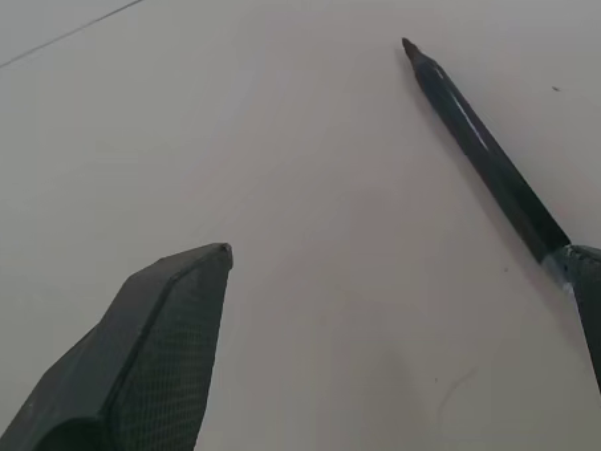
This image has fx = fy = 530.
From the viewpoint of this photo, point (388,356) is 0.134 m away.
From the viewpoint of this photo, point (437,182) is 0.172 m away.
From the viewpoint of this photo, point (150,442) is 0.067 m away.
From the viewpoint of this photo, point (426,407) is 0.122 m away.
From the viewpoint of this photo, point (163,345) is 0.071 m away.
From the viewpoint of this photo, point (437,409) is 0.122 m away.
